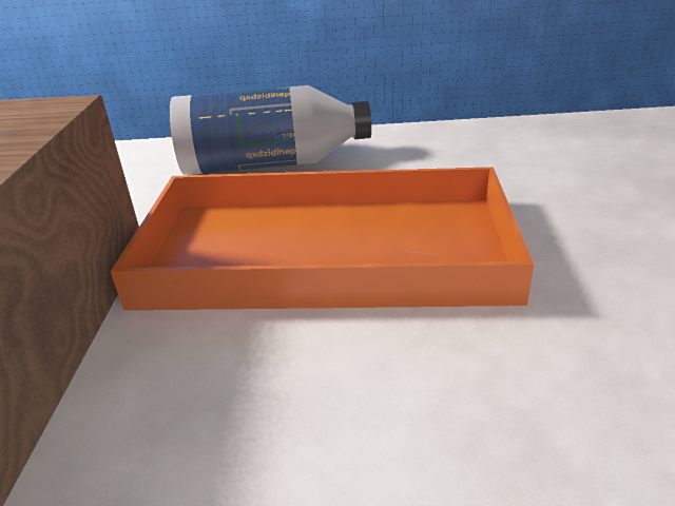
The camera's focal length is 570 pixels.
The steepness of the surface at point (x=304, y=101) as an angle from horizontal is 34°.
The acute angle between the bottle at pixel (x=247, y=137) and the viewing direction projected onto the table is 86°.
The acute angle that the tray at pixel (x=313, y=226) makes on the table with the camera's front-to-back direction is 85°.
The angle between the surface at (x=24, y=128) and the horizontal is 0°.
